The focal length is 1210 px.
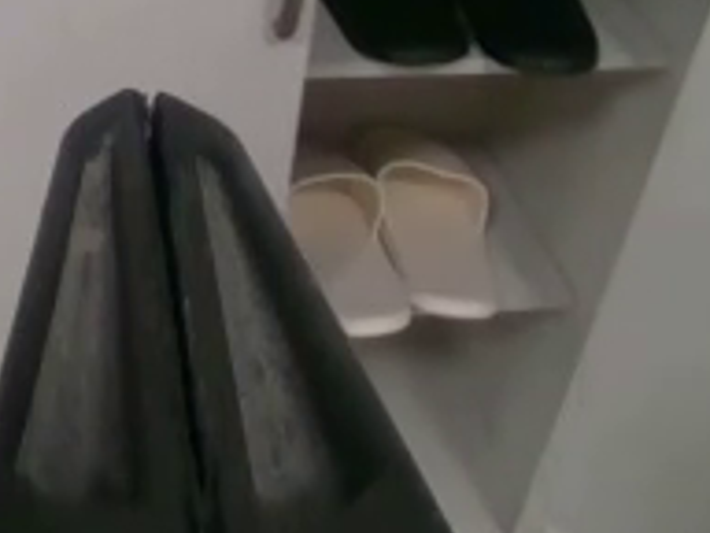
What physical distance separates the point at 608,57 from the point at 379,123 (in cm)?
23.5

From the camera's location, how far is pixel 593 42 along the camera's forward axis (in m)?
0.694

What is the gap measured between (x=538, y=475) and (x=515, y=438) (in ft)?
0.125

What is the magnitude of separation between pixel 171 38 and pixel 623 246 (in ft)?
1.056

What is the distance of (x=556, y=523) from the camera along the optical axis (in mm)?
895

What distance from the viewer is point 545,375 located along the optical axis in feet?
2.843

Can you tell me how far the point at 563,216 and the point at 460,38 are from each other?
0.198 metres

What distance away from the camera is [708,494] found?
2.703 ft

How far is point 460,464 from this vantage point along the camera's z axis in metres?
0.976

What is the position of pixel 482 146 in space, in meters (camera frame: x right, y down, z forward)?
(0.090, -0.090, 0.945)

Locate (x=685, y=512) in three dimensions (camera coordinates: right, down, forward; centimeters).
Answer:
(19.8, 15.2, 83.8)

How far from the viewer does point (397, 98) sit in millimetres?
921

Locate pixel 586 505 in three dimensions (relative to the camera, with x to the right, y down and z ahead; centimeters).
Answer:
(14.6, 15.7, 87.3)

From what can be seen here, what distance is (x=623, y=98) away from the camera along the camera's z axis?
0.765 metres

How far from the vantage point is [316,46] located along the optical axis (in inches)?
26.49

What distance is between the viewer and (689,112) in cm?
70.5
